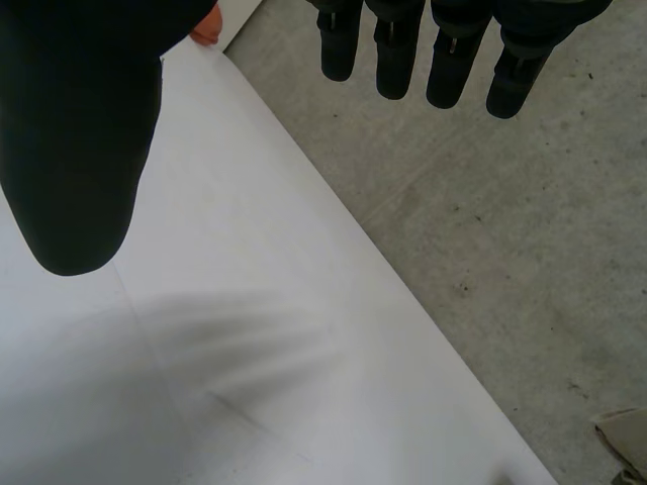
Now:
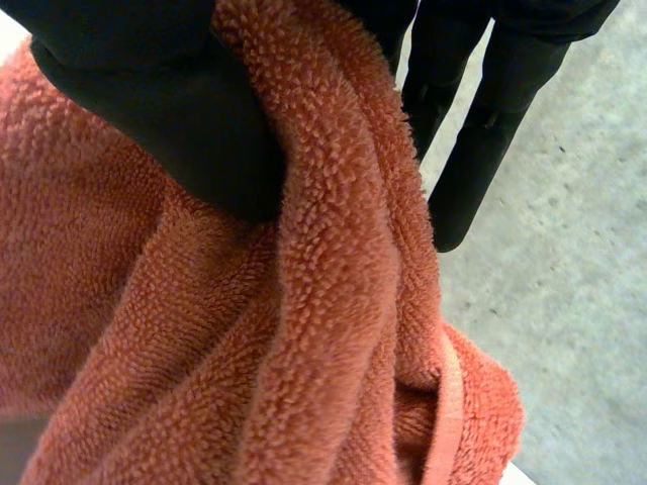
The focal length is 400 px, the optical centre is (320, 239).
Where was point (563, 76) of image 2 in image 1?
[618, 0]
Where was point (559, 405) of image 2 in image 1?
[511, 309]
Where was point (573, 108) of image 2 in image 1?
[616, 36]
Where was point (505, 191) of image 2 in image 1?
[523, 108]
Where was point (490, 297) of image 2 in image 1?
[479, 205]
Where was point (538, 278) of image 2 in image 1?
[528, 194]
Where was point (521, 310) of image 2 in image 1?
[503, 221]
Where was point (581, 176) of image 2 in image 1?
[600, 105]
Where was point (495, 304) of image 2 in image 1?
[482, 212]
